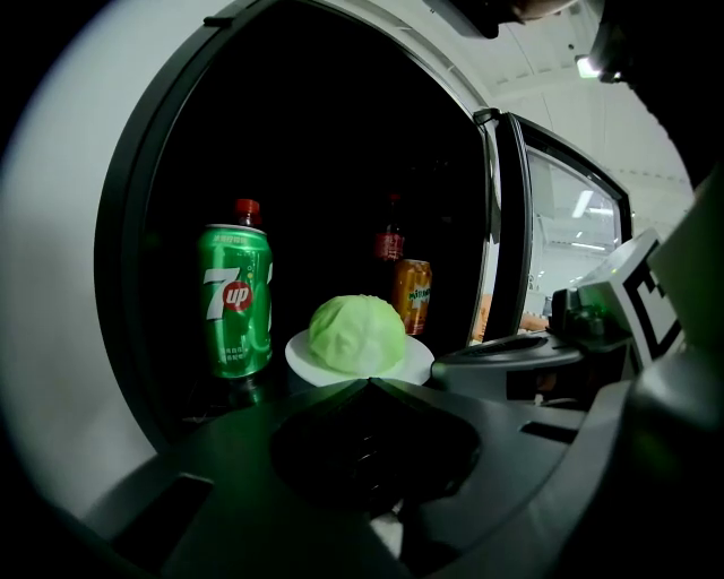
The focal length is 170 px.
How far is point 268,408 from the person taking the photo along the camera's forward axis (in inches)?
2.07

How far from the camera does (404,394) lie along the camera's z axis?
0.073 meters

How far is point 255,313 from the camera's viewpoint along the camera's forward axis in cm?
11.7

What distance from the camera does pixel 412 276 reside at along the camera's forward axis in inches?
9.10

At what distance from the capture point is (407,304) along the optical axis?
23.6 centimetres

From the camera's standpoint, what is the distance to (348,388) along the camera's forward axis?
8.3 cm

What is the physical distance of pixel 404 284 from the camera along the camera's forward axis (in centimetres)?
23.5
